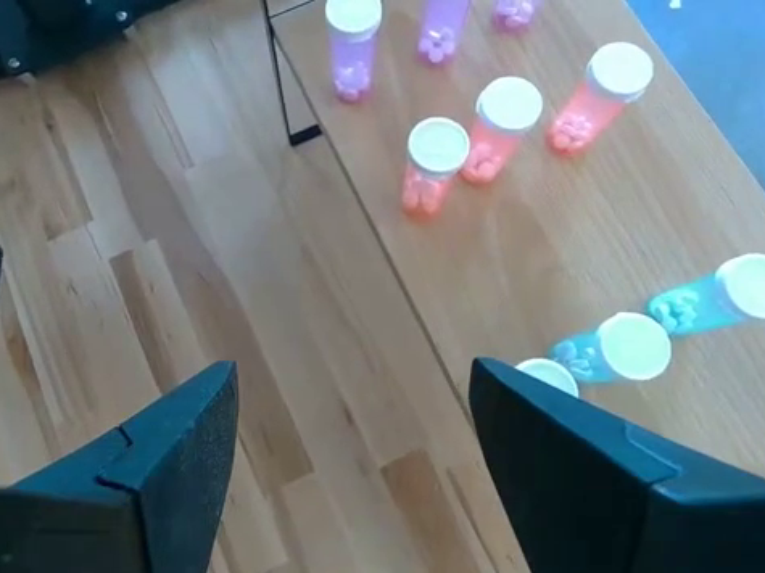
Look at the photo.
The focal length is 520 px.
Figure out the three-component gripper-frame offset to the pink bottle at pixel column 619, row 71. Answer: 12.6 cm to the right, 6.6 cm up and 15.6 cm forward, relative to the hand.
If we only count the gripper's forward direction, how far is the white cap at pixel column 756, row 279 from the fingertips? Answer: The white cap at pixel column 756, row 279 is 9.7 cm ahead.
How far should you strafe to line up with the white cap at pixel column 756, row 279? Answer: I'd say 16.4 cm to the right.
